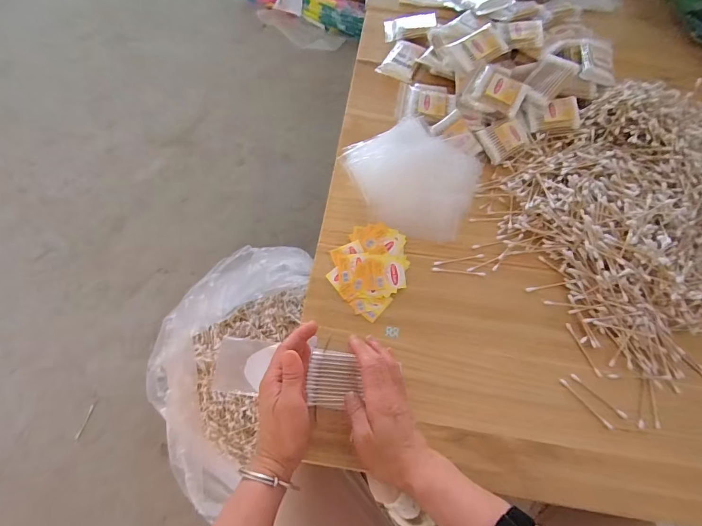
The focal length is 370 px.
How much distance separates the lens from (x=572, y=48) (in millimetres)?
578

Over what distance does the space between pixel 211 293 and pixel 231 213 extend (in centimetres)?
39.6

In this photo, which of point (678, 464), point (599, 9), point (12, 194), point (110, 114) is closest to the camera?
point (678, 464)

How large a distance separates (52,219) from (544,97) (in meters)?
1.267

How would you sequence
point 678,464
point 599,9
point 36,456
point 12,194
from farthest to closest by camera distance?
point 12,194
point 36,456
point 599,9
point 678,464

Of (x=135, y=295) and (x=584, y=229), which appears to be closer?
(x=584, y=229)

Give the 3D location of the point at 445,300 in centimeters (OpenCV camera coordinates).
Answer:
(12.1, 4.7, 47.2)

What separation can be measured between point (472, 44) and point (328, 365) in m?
0.520

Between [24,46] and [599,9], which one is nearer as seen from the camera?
[599,9]

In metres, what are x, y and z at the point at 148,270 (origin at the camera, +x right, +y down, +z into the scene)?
(-0.557, 0.021, 1.016)

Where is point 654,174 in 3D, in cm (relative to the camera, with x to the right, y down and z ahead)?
(40.4, -11.8, 49.2)

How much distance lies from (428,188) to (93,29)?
5.545 ft

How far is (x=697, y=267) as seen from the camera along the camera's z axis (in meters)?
0.464

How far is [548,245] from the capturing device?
0.493m

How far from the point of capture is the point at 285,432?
1.109ft

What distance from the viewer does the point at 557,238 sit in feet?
1.600

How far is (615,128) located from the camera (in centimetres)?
53.1

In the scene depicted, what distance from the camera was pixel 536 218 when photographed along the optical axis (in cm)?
50.6

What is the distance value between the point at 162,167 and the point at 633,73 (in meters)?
1.182

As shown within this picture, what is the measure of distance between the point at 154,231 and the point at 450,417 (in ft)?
3.195

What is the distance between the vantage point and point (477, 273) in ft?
1.589

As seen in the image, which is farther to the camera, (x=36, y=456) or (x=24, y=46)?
(x=24, y=46)

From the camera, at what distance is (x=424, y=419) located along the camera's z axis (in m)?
0.416
